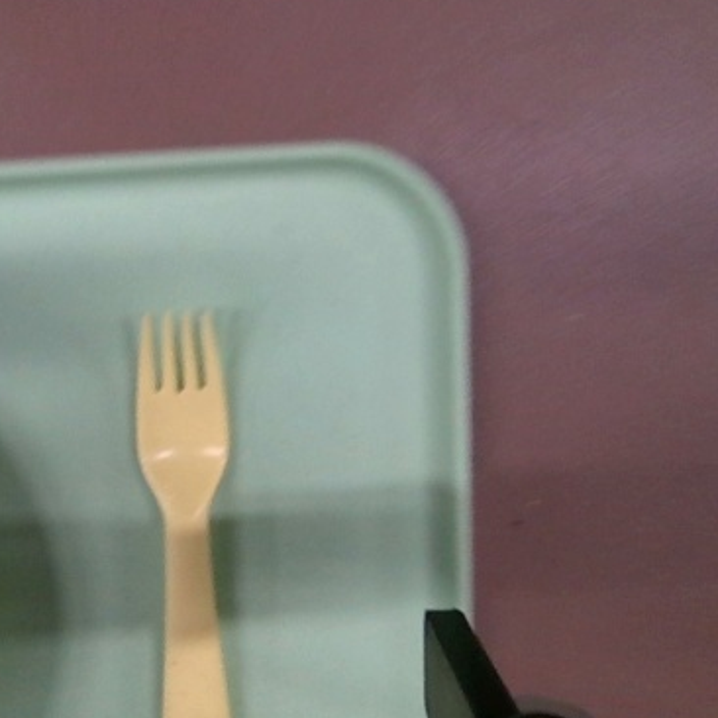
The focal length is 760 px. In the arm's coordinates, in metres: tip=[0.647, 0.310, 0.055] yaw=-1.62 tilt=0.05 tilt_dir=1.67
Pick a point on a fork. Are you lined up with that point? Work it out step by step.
Fork: pixel (187, 564)
Going straight down, the gripper lands at: (226, 531)
Error right in the picture ≈ -0.012 m
Error up in the picture ≈ -0.010 m
Picture right, in the arm's axes = (cos(yaw), sin(yaw)) = (cos(-1.62), sin(-1.62)) = (-0.049, -0.999)
Picture up, in the arm's axes = (-sin(yaw), cos(yaw)) = (0.999, -0.049)
Move = error right · picture right + error up · picture up = -0.012 · (-0.049, -0.999) + (-0.010) · (0.999, -0.049) = (-0.009, 0.012) m
Goal = tip + move = (0.647, 0.310) + (-0.009, 0.012) = (0.638, 0.322) m
Length of the move = √((-0.009)² + 0.012²) = 0.015 m
Lined up (within 0.02 m)? 0.015 < 0.02, so yes
